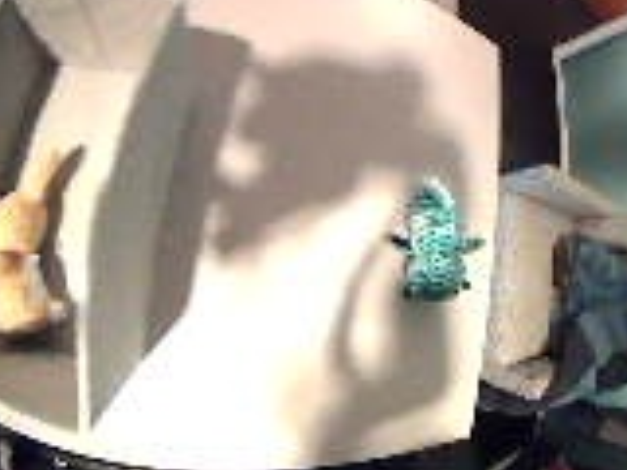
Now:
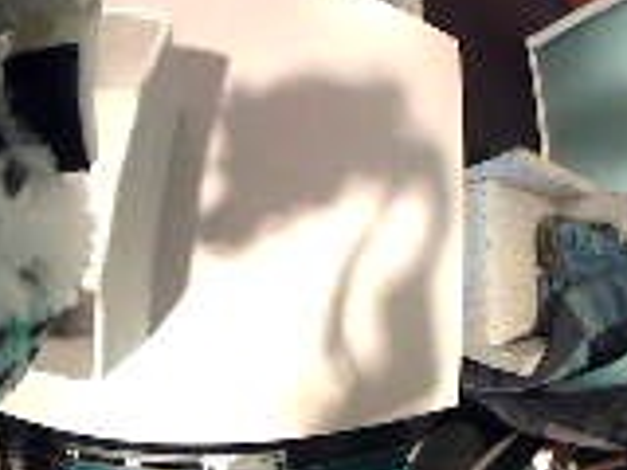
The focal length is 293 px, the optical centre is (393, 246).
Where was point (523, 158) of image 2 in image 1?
[546, 173]
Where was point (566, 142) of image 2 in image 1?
[585, 161]
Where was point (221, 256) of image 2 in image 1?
[227, 262]
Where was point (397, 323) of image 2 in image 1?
[413, 346]
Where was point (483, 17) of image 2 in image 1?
[514, 24]
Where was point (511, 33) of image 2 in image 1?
[539, 42]
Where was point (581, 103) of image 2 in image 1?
[604, 122]
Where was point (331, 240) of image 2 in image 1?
[348, 253]
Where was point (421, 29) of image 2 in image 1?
[457, 27]
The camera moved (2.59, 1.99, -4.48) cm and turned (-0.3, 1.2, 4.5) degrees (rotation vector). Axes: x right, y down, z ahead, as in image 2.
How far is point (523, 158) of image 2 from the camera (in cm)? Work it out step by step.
Match in image 1: (546, 173)
Lens distortion: too large to triangulate
Estimated depth ~ 97.9 cm
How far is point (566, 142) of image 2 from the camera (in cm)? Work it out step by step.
Match in image 1: (585, 161)
Lens distortion: too large to triangulate
Estimated depth ~ 202.9 cm
